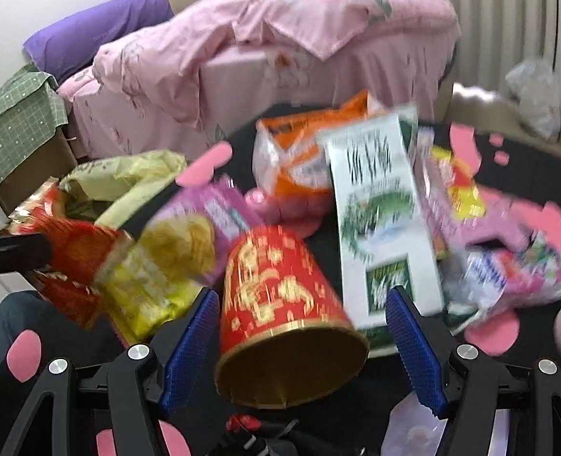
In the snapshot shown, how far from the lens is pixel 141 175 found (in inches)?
14.99

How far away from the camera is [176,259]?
187mm

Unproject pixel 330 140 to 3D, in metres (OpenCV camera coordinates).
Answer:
(0.036, -0.064, 0.210)

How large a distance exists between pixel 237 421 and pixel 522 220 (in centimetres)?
26.8

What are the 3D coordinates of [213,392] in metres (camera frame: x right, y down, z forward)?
(-0.040, 0.095, 0.153)

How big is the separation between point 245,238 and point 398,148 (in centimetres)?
11.0

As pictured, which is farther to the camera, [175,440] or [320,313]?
[175,440]

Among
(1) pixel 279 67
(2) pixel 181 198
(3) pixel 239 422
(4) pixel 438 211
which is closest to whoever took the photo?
(3) pixel 239 422

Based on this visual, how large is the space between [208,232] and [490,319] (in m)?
0.193

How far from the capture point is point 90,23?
134.9cm

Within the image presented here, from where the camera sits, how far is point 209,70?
0.575 m

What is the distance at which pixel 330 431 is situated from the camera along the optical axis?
12.9cm

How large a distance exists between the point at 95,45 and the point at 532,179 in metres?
2.237

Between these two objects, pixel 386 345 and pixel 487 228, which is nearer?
pixel 386 345

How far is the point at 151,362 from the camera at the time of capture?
0.073 m

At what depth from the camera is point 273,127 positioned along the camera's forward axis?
29.4cm

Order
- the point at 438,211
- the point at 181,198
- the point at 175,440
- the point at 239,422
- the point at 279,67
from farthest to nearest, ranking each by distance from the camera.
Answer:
the point at 279,67
the point at 181,198
the point at 438,211
the point at 175,440
the point at 239,422

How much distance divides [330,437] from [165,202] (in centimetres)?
25.1

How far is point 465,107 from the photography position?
1457mm

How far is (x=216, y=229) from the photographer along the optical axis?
0.631 ft

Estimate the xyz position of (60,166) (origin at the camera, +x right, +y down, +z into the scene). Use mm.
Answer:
(-1519, -396, 1621)

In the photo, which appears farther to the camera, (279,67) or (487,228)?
(279,67)

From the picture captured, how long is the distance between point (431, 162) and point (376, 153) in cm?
4.5
